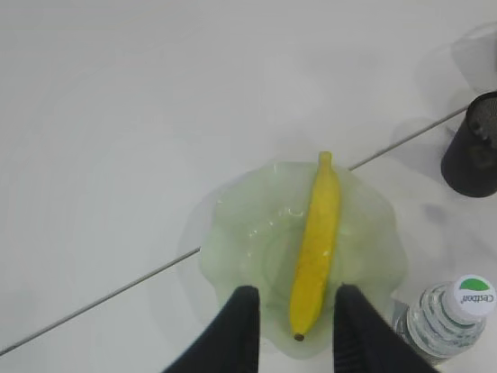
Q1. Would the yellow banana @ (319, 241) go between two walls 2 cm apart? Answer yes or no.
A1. no

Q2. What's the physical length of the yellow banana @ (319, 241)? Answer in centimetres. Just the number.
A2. 18.6

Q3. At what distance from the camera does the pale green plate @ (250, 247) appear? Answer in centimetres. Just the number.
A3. 52.5

